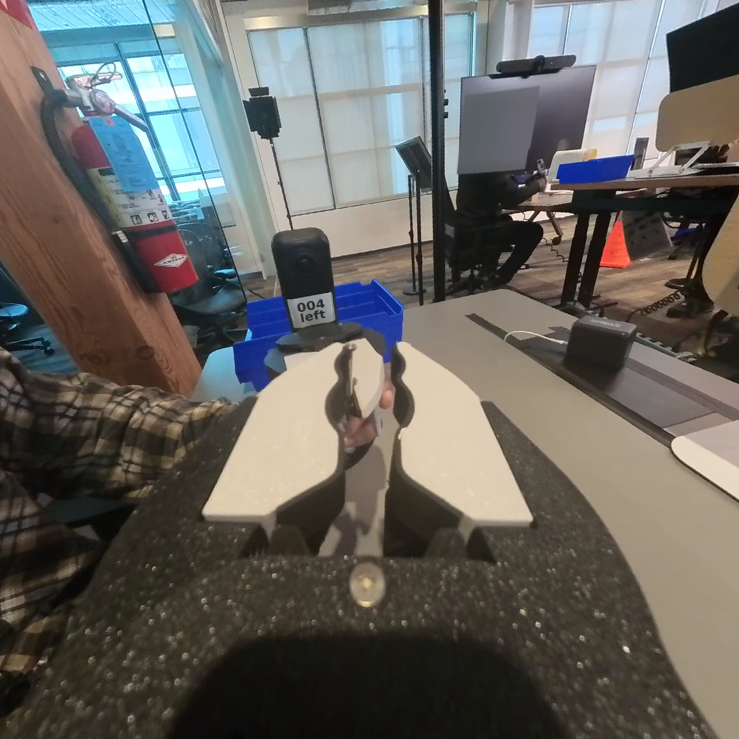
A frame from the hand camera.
Looking at this photo, would you say the point at (401, 419) is nearer to the camera than the point at (690, 13)? Answer: yes
Tell me how far into the scene the point at (244, 328) sits, measured from the camera. Answer: 2.79 m, roughly.
Depth-wise, the point at (703, 204) or the point at (432, 58): which comes first? Answer: The point at (432, 58).
In three-dimensional space, how far apart are the point at (224, 168) and the point at (703, 204)? Answer: I'd say 4.62 m.
Give the depth of the point at (224, 168) relative to the camera. Answer: Estimated at 3.98 m.
How far is it from the point at (401, 419) over to the point at (690, 13)? Answer: Close to 8.33 m.
Between the point at (728, 268) and the point at (244, 328), how far is it? Answer: Just about 2.92 m.
How far back from the lens is the point at (728, 268)? Answer: About 0.28 m.
